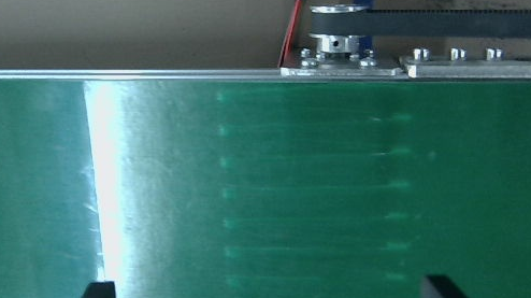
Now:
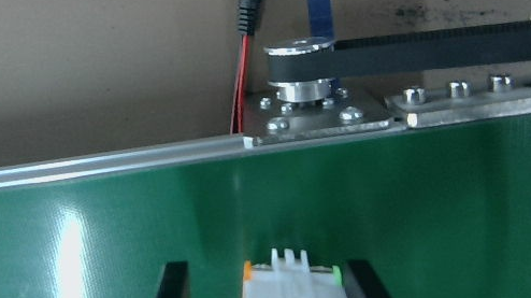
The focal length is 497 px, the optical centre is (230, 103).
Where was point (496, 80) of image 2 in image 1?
[489, 51]
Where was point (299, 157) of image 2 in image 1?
[321, 88]
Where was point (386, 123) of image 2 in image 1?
[393, 71]
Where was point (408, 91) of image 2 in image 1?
[416, 50]
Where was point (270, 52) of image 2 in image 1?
[313, 9]
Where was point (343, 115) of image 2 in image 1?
[361, 63]
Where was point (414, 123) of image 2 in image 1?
[414, 73]
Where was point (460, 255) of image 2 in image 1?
[439, 186]
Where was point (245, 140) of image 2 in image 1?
[282, 70]
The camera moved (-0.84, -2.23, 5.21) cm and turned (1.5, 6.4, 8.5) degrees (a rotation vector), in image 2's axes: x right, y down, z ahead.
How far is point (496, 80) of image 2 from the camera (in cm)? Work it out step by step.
Match in image 1: (489, 51)
Lens distortion: small
Without the rotation = (489, 51) rotated by (-1.5, -6.4, -8.5) degrees = (413, 35)
Shift in x = 413 - 496 = -83 px
Pixels from centre = 413 - 230 = 183 px
Depth = (focal length * move right - pixels from centre * move ahead) / shift = (497 * (-0.84) - 183 * 5.21) / (-83) = (-417.48 - 953.43) / (-83) = -1370.91 / (-83) = 16.5 cm
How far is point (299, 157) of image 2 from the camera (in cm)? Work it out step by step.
Match in image 1: (321, 88)
Lens distortion: small
Without the rotation = (321, 88) rotated by (-1.5, -6.4, -8.5) degrees = (262, 92)
Shift in y = 92 - 157 = -65 px
Pixels from centre = 92 - 103 = -11 px
Depth = (focal length * move down - pixels from centre * move ahead) / shift = (497 * (-2.23) - (-11) * 5.21) / (-65) = (-1108.31 - (-57.31)) / (-65) = -1051 / (-65) = 16.2 cm
